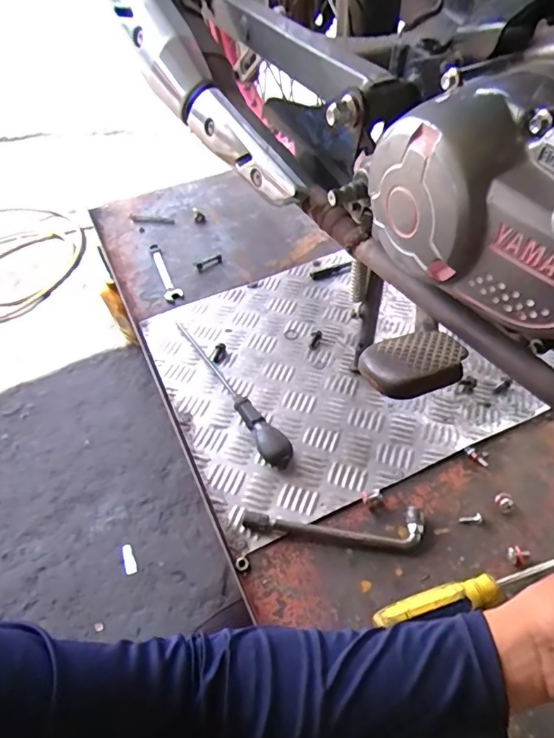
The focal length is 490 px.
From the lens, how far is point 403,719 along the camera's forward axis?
316 mm

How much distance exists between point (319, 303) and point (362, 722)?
0.537 meters

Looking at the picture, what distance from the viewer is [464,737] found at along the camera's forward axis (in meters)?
0.316

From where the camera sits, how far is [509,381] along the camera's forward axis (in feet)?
2.002

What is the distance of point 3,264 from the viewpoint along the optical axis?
1.550 metres

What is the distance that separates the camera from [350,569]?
1.554ft

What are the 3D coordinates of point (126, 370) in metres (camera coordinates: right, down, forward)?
(-0.386, 0.005, 1.244)

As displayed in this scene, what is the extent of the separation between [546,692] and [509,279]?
0.264m

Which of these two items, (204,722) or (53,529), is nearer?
(204,722)

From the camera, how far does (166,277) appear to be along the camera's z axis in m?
0.789

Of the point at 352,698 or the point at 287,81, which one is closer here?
the point at 352,698

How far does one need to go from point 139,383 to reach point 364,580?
35.61 inches

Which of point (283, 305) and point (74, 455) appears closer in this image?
point (283, 305)

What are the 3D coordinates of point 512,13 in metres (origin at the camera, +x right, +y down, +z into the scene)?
(0.159, -0.241, 0.328)

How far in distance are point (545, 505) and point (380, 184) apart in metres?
0.379

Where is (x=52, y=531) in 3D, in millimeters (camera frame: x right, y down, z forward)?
(-449, 325, 972)

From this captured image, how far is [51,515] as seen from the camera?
0.993m

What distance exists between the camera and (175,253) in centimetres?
87.0

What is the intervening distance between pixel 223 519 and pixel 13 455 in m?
0.803

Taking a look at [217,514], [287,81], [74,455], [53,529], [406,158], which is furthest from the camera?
[74,455]

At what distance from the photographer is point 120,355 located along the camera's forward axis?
1.266 m

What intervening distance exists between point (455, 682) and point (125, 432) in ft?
3.041

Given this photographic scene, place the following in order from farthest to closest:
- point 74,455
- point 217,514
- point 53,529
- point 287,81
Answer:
1. point 74,455
2. point 53,529
3. point 287,81
4. point 217,514
